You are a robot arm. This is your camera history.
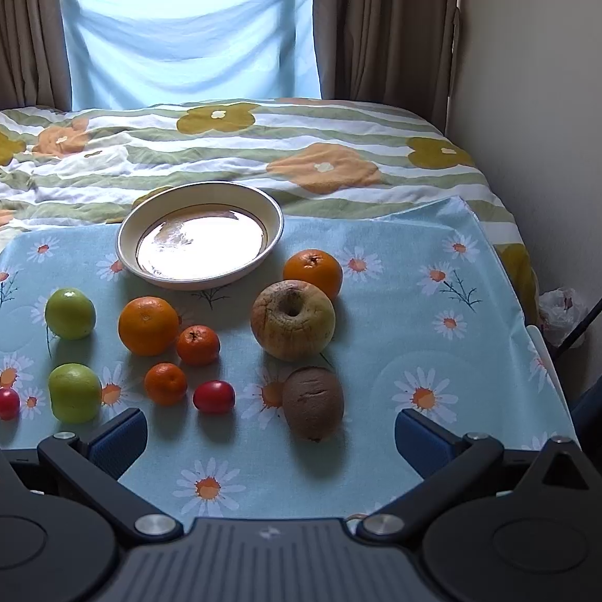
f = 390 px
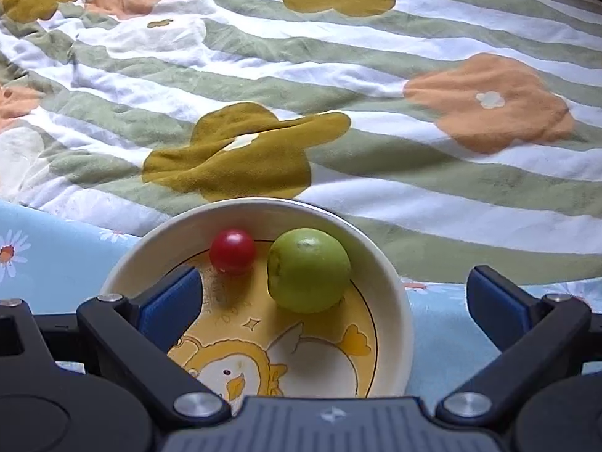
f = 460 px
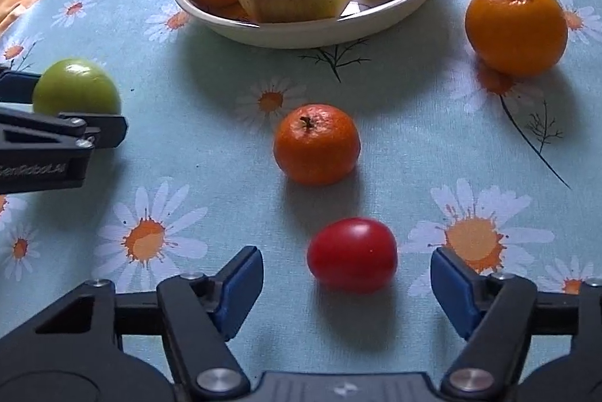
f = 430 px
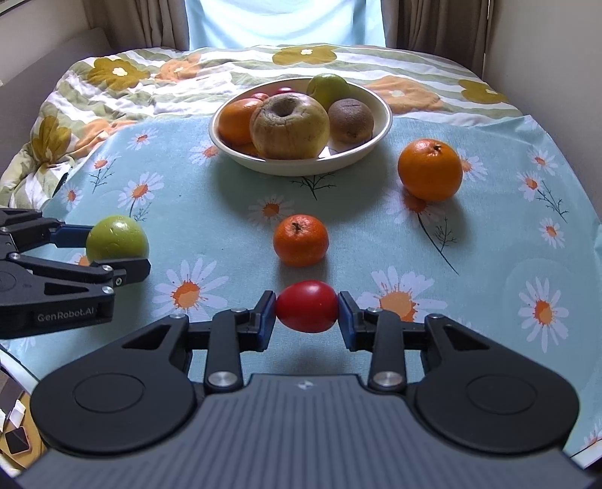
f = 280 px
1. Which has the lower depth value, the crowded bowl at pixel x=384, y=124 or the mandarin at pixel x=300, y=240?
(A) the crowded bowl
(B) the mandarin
(B)
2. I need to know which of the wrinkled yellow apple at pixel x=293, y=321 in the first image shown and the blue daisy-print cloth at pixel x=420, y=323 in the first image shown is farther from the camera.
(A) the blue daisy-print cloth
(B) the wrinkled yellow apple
(A)
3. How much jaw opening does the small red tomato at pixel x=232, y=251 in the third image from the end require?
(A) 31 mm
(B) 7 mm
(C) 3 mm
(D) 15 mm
(A)
